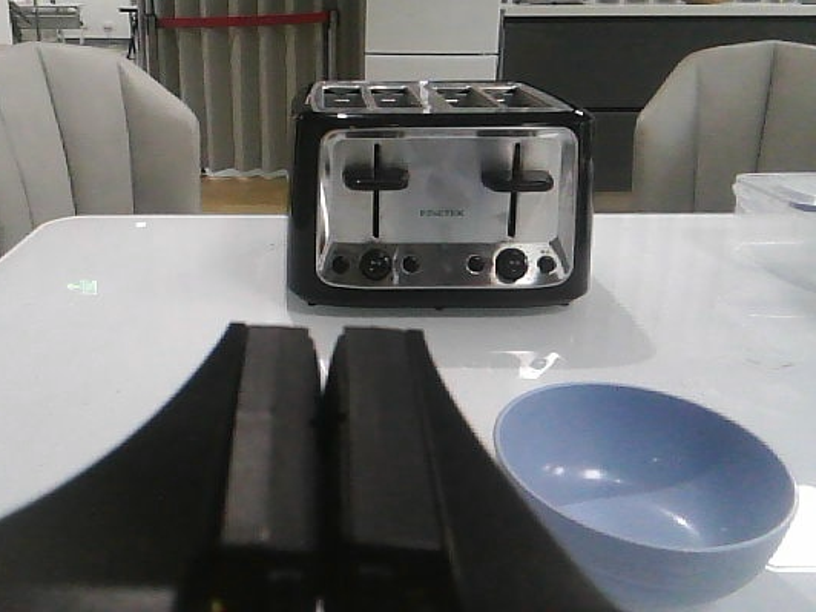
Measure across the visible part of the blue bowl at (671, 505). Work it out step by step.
Physical size ≈ 12.9 cm
Edge pixels: (565, 385), (743, 584)
Apparent size = √((743 − 565)² + (584 − 385)²) = 267 px
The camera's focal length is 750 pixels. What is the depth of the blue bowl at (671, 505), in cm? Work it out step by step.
Depth = focal length × physical size ÷ apparent size = 750 × 12.9 ÷ 267 = 36.2 cm
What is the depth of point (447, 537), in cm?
7.1
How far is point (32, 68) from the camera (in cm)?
146.1
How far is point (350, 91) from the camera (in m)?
0.749
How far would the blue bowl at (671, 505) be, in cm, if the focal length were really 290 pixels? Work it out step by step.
Depth = focal length × physical size ÷ apparent size = 290 × 12.9 ÷ 267 = 14.0 cm
